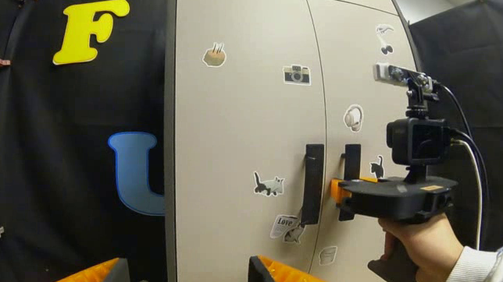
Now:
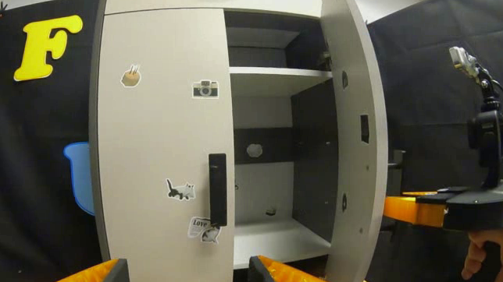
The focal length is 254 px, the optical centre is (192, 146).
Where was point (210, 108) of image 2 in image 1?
[302, 95]
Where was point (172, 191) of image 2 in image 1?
[259, 185]
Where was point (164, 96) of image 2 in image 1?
[252, 78]
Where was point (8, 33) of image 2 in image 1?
[46, 16]
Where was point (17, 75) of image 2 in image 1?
[57, 59]
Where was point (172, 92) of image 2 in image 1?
[261, 75]
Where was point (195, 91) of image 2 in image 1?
[286, 76]
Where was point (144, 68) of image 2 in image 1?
[228, 47]
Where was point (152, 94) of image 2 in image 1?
[239, 76]
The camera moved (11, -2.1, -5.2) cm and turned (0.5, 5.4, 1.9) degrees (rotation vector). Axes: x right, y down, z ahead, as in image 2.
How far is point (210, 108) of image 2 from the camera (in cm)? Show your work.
Same point in image 1: (302, 95)
Lens distortion: too large to triangulate
Depth by eye ~ 45.8 cm
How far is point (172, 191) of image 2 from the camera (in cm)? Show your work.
Same point in image 1: (259, 185)
Lens distortion: too large to triangulate
Depth by eye ~ 45.8 cm
